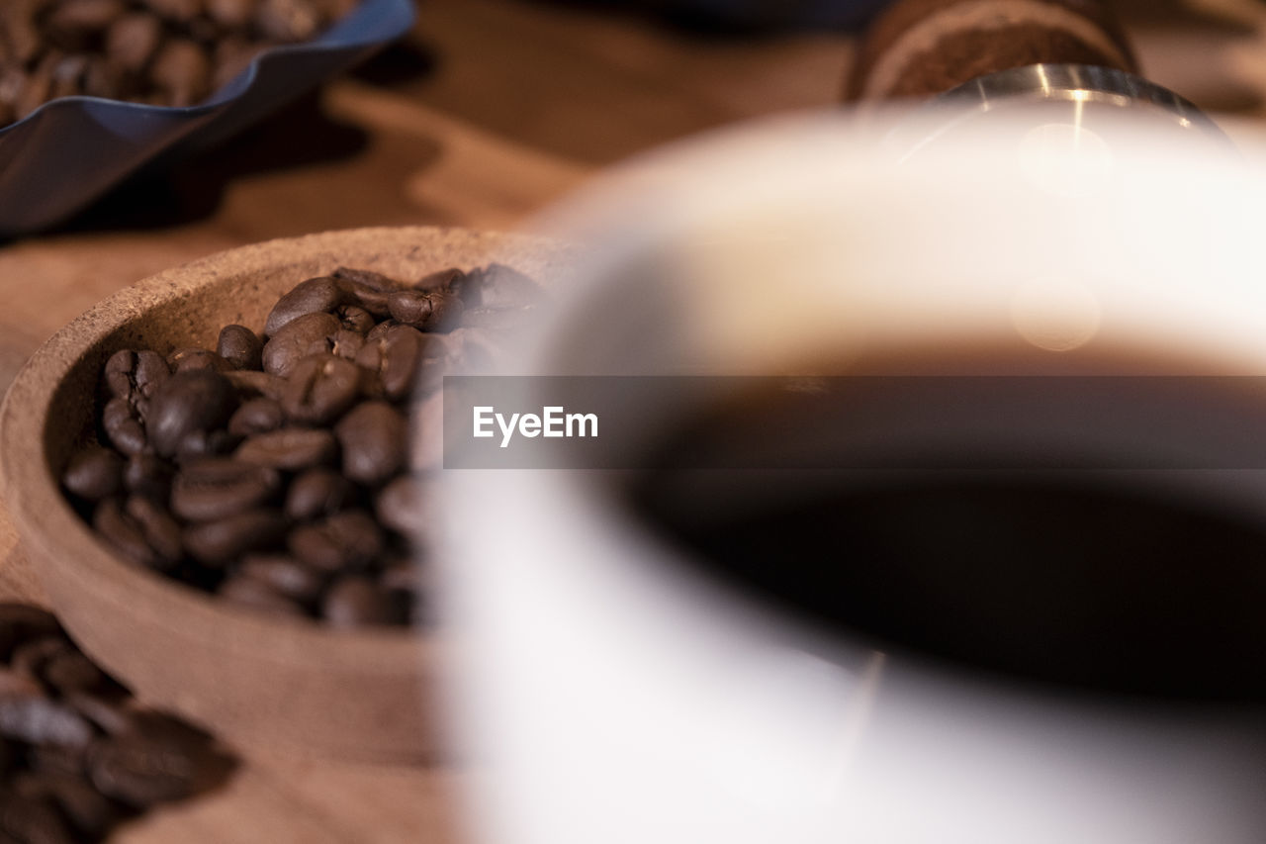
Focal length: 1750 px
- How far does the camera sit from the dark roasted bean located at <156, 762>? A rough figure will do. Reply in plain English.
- 14 cm.
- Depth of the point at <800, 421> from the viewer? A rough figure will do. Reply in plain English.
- Around 16 cm.
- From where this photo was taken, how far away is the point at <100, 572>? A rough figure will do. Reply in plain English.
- Approximately 14 cm.
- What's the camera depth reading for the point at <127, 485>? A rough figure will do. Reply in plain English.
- Its depth is about 15 cm.
